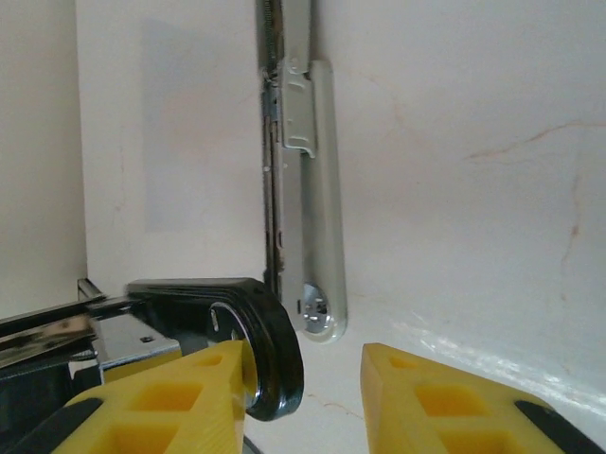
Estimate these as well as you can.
Compute the depth of pixel (x=499, y=294) in camera coordinates. Tell me briefly.
Answer: Looking through the camera, pixel (x=499, y=294) is about 14.1 centimetres away.
Say the depth of pixel (x=116, y=89). Tell me briefly.
Answer: Judging by eye, pixel (x=116, y=89) is 45.1 centimetres from the camera.
How much greater is the camera distance to pixel (x=61, y=150) than to pixel (x=276, y=200)? Use a full sentence.
Answer: Behind pixel (x=276, y=200), at a greater camera distance, sits pixel (x=61, y=150), by 44.6 centimetres.
Give the depth of pixel (x=429, y=298) relative to the camera. Tell me briefly.
Answer: The depth at pixel (x=429, y=298) is 16.2 centimetres.
For this image, determine the depth of pixel (x=559, y=291). Tell me briefly.
Answer: The depth at pixel (x=559, y=291) is 12.6 centimetres.
What's the distance between pixel (x=61, y=150) and pixel (x=276, y=200)? Use a full sentence.
Answer: Measured point to point, pixel (x=61, y=150) and pixel (x=276, y=200) are 61.1 centimetres apart.
Tell me the distance from the viewpoint to pixel (x=264, y=138). Use a full sentence.
Answer: From where the picture was taken, pixel (x=264, y=138) is about 19.4 centimetres away.
